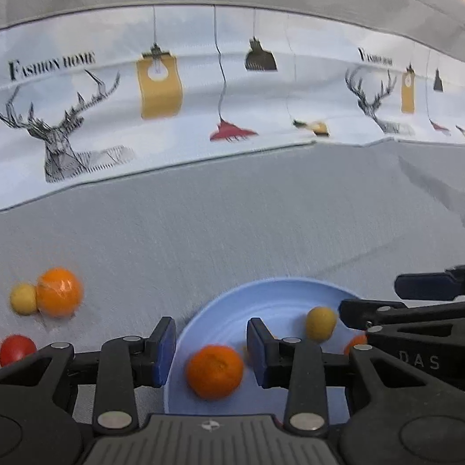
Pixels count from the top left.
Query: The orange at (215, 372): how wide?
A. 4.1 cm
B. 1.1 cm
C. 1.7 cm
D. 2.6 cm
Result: A. 4.1 cm
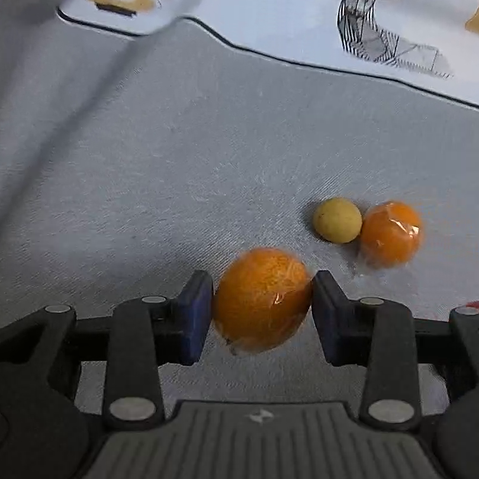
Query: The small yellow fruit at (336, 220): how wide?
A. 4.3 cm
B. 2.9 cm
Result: B. 2.9 cm
